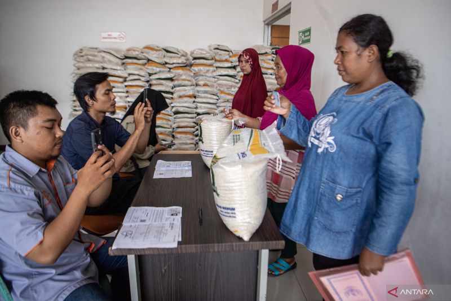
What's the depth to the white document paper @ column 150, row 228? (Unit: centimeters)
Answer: Estimated at 124 cm.
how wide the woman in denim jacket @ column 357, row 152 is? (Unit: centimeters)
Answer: The woman in denim jacket @ column 357, row 152: about 53 cm.
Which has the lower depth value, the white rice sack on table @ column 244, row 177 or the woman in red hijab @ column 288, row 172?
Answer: the white rice sack on table
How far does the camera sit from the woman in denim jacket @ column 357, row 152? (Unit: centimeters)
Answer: The woman in denim jacket @ column 357, row 152 sits about 117 cm away.
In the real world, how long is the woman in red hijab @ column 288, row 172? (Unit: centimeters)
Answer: That's around 149 cm.
